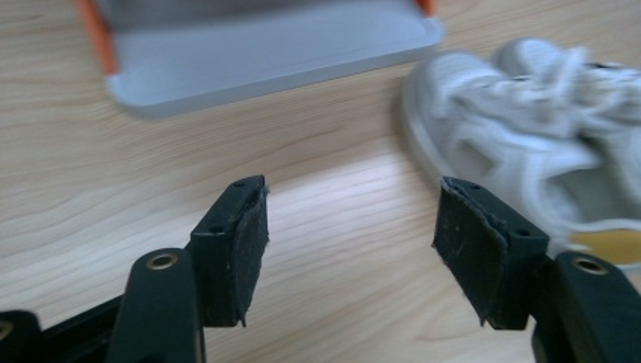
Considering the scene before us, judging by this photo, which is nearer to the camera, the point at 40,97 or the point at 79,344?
the point at 79,344

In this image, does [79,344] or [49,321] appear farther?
[49,321]

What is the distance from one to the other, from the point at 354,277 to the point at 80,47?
9.14 inches

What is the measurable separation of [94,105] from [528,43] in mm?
289

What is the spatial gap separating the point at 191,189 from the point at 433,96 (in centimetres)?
14.7

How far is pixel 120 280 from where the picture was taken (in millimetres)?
154

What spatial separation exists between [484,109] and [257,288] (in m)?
0.14

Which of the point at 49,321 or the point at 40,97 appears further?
the point at 40,97

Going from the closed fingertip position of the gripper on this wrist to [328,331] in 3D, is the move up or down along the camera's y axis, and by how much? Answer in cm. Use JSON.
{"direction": "down", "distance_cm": 6.3}

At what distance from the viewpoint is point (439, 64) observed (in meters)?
0.20

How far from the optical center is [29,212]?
16.3 cm

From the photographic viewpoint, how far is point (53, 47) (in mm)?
216

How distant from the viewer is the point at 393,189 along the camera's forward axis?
0.20 metres

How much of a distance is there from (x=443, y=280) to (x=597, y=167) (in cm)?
9.1

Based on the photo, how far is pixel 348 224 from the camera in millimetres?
183

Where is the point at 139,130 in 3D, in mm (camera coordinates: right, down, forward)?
(-108, -30, 194)

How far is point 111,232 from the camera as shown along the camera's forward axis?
0.16 meters

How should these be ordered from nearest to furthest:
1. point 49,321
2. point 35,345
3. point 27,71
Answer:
point 35,345 → point 49,321 → point 27,71

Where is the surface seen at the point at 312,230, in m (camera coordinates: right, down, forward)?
(-0.005, 0.026, 0.178)

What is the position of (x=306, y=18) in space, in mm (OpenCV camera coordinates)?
(-11, -125, 251)

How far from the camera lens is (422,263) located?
0.580ft

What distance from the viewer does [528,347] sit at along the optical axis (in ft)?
0.53

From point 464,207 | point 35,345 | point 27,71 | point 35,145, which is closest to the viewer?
point 35,345

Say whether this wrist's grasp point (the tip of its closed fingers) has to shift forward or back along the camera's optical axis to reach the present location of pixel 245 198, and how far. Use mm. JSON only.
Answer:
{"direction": "back", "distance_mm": 32}

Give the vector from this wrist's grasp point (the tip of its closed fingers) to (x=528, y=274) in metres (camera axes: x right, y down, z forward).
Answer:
(0.033, 0.012, -0.047)

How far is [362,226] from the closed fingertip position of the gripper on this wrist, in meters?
0.07

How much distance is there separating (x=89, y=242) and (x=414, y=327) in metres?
0.17
